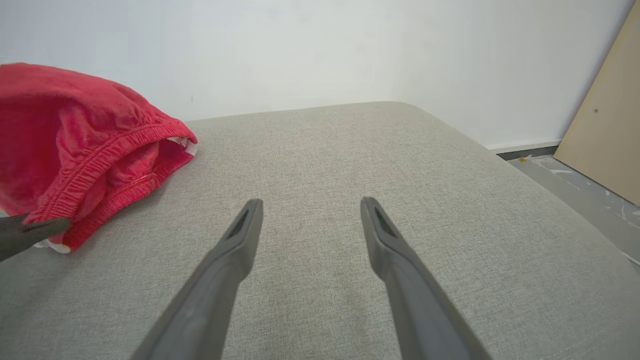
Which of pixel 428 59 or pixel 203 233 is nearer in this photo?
pixel 203 233

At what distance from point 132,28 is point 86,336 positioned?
626mm

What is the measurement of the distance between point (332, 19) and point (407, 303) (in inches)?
26.33

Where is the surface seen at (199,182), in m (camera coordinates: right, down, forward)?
(-0.138, -0.020, 0.275)

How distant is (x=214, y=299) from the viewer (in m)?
0.066

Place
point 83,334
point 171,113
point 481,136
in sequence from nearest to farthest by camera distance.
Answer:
1. point 83,334
2. point 171,113
3. point 481,136

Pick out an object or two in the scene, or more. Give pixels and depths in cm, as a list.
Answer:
- garment (74, 145): 19.2 cm

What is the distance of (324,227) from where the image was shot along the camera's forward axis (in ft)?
0.735

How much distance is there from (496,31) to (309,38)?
0.515 metres

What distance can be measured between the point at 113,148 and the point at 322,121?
0.290 metres

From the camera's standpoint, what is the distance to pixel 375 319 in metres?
0.165

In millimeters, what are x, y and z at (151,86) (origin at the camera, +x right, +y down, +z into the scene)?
(-407, -274, 567)

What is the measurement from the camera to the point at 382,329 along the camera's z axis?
0.527ft

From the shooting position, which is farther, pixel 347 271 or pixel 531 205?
pixel 531 205

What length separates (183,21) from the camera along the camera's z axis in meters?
0.508

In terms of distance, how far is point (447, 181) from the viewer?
27.2 centimetres

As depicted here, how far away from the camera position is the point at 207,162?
1.000ft

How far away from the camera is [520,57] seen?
68.0 cm
